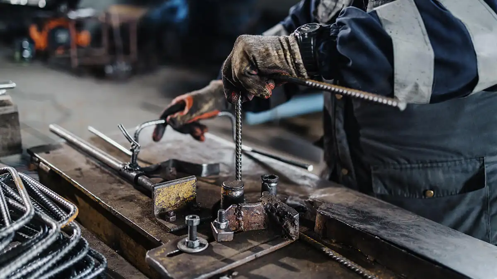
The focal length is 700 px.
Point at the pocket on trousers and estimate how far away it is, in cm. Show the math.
Position in the image: (439, 192)
Endpoints: (372, 173), (488, 205)
Size in the image = √((488 - 372)² + (205 - 173)²) = 120 px
Physical size ≈ 20.6 cm
Distance from the camera = focal length · physical size / size in the image = 700 · 20.6 / 120 = 120.2 cm
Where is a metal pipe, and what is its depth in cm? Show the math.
Position in the image: (103, 158)
Endpoints: (49, 125), (153, 187)
Size in the image = √((153 - 49)² + (187 - 125)²) = 121 px
Physical size ≈ 21.1 cm
Distance from the camera = focal length · physical size / size in the image = 700 · 21.1 / 121 = 122.1 cm
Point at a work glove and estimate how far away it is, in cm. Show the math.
Position in the image: (259, 65)
Endpoints: (223, 84), (298, 46)
Size in the image = √((298 - 223)² + (84 - 46)²) = 84 px
Physical size ≈ 12.4 cm
Distance from the camera = focal length · physical size / size in the image = 700 · 12.4 / 84 = 103.3 cm
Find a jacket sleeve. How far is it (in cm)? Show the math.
Position in the image: (357, 52)
Endpoints: (337, 19), (385, 95)
Size in the image = √((385 - 337)² + (95 - 19)²) = 90 px
Physical size ≈ 12.7 cm
Distance from the camera = focal length · physical size / size in the image = 700 · 12.7 / 90 = 98.8 cm
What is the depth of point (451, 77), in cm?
98.8
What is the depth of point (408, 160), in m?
1.211
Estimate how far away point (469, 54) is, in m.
0.981
